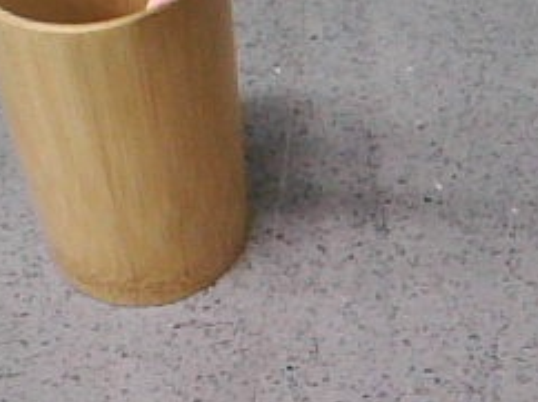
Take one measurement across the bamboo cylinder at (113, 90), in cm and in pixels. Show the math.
Physical size ≈ 7.5 cm
Edges: (10, 123), (235, 53)
Size in pixels = √((235 − 10)² + (123 − 53)²) = 236 px
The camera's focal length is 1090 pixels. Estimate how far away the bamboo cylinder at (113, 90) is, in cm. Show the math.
Distance = focal length × physical size / size in pixels = 1090 × 7.5 / 236 = 34.6 cm
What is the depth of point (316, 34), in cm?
50.7
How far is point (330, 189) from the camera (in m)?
0.44
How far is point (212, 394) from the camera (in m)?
0.38
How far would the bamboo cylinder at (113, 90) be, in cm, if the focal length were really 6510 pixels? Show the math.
Distance = focal length × physical size / size in pixels = 6510 × 7.5 / 236 = 206.9 cm
